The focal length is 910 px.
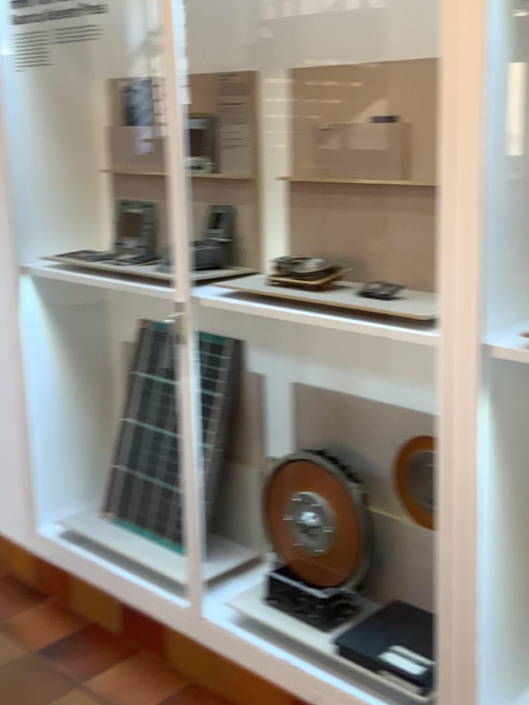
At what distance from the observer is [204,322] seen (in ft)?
8.60

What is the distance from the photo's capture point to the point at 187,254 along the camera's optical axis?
2.84m

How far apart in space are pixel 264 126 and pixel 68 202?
964 mm

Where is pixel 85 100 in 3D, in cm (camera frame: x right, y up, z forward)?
(-63, 88, 315)

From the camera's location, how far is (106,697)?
270 cm

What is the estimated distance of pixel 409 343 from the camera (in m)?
2.14

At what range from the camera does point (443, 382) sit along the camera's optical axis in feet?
6.20

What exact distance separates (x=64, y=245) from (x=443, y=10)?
192 centimetres

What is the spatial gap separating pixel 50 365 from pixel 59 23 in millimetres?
1211

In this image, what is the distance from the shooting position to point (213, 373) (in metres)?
2.92

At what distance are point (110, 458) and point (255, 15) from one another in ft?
5.29

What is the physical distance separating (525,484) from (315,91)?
1.18 m

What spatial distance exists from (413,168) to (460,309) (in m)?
0.55

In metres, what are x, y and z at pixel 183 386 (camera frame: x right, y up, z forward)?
(-0.21, -0.09, 2.44)

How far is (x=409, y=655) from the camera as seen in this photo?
2.34 metres

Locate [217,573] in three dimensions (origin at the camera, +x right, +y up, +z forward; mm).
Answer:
(-145, -690, 2917)

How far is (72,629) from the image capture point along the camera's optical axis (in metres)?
3.05

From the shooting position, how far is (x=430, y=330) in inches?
76.8
